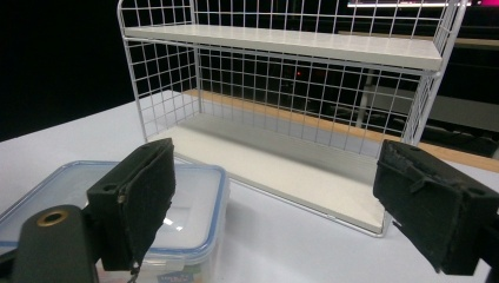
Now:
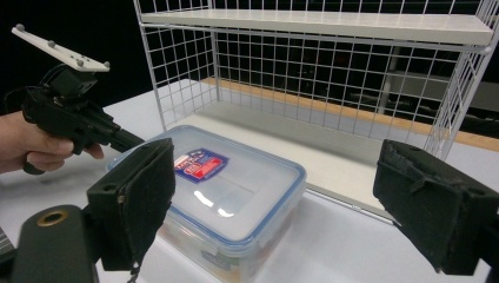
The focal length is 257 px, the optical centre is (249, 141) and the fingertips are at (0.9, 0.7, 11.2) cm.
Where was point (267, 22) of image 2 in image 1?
[248, 42]
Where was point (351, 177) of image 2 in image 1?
[327, 188]
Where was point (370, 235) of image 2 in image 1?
[343, 243]
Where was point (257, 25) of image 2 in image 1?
[238, 44]
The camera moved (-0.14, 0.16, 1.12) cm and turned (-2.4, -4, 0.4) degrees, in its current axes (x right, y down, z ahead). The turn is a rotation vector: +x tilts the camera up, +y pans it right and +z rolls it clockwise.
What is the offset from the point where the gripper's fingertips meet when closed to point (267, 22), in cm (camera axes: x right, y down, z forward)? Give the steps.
Match in image 1: (248, 42)
Lens distortion: small
Without the rotation = (248, 42) rotated by (2.4, 4, -0.4) degrees = (265, 29)
Shift in y = 29 - 22 = 7 px, too small to triangulate
Depth by eye: about 27.3 cm
Right of the camera = (x - centre x) * depth / focal length = (267 - 249) * 27.3 / 257 = 1.9 cm
Down from the camera = (y - centre y) * depth / focal length = (22 - 141) * 27.3 / 257 = -12.6 cm
Offset = (right, down, depth) - fingertips = (1.9, -12.6, 27.3) - (0.9, 0.7, 11.2) = (1.0, -13.3, 16.1) cm
Between the fingers? no
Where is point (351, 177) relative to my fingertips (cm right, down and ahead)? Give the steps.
Match in image 1: (327, 188)
Lens distortion: small
Without the rotation = (327, 188) rotated by (2.4, 4, -0.4) degrees = (347, 177)
Shift in x = 347 - 351 = -4 px, too small to triangulate
Depth by eye: about 33.2 cm
Right of the camera = (x - centre x) * depth / focal length = (351 - 249) * 33.2 / 257 = 13.2 cm
Down from the camera = (y - centre y) * depth / focal length = (177 - 141) * 33.2 / 257 = 4.7 cm
Offset = (right, down, depth) - fingertips = (13.2, 4.7, 33.2) - (0.9, 0.7, 11.2) = (12.3, 4.0, 22.0) cm
Between the fingers? no
